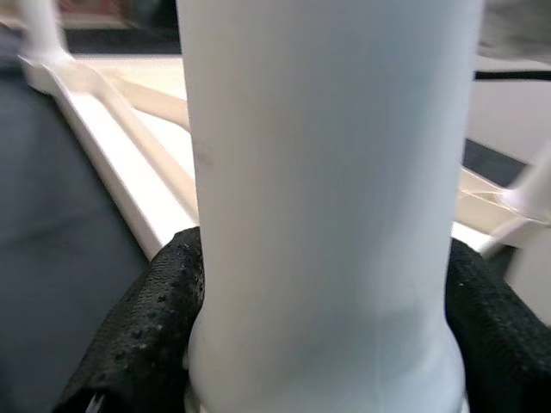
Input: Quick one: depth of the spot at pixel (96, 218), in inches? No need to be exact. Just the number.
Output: 11
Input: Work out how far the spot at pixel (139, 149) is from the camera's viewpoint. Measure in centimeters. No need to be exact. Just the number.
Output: 34
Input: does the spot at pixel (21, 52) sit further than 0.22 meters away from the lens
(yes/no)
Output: yes
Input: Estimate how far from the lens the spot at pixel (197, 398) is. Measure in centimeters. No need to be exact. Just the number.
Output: 6
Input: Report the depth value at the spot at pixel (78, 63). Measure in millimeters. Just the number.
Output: 422
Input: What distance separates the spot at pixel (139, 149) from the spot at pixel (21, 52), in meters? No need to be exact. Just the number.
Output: 0.21
